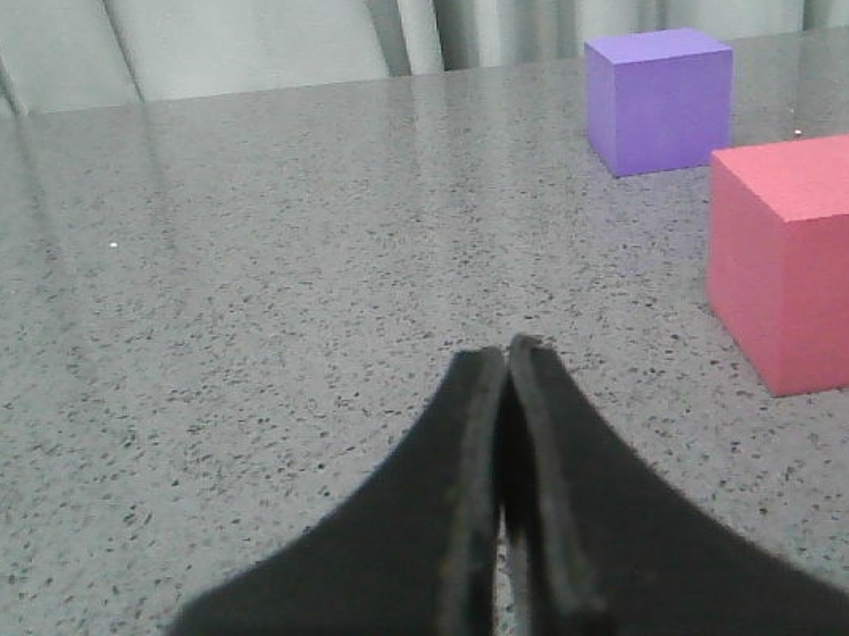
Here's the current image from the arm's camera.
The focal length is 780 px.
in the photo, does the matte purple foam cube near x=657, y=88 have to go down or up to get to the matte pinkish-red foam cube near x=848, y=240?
Down
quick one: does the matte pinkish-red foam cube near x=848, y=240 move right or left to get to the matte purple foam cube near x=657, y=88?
Left
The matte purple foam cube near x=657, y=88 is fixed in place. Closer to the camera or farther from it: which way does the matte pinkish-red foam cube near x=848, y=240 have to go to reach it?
Farther
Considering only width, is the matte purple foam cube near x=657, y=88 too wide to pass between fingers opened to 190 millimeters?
No
